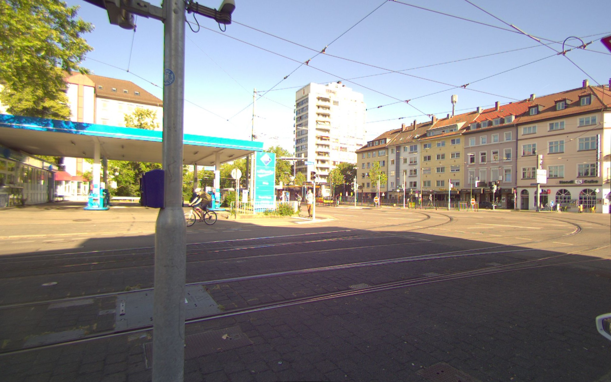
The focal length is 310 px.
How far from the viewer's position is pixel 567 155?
48.3 meters

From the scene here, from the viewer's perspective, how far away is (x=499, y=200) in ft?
187

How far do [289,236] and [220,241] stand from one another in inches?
87.1

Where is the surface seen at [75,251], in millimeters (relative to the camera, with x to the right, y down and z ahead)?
(-5151, 1245, 6957)

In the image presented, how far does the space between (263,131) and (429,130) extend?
171ft

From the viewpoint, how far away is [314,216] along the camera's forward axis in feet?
64.9

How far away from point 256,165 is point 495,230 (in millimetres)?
13254

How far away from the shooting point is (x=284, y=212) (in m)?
19.7

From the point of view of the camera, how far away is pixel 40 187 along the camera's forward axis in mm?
31857

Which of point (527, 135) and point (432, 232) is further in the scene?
point (527, 135)

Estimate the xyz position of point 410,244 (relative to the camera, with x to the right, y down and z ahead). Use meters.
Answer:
(2.80, 1.36, 8.57)

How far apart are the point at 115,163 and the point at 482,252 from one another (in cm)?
4414

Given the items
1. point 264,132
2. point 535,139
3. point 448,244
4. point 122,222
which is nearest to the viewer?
point 448,244

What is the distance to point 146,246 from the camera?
25.6 feet

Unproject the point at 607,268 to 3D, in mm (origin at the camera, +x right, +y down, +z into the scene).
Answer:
(5993, 1448, 6272)

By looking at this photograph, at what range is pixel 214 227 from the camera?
1310 centimetres

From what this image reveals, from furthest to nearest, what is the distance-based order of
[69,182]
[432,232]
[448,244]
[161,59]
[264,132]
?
[69,182], [264,132], [432,232], [448,244], [161,59]

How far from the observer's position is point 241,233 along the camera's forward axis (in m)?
10.7

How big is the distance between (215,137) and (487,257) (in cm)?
1945

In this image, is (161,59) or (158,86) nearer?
(161,59)

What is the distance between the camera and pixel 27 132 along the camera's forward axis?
19.3m

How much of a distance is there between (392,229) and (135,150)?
77.8ft

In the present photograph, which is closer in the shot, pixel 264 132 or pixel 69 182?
pixel 264 132
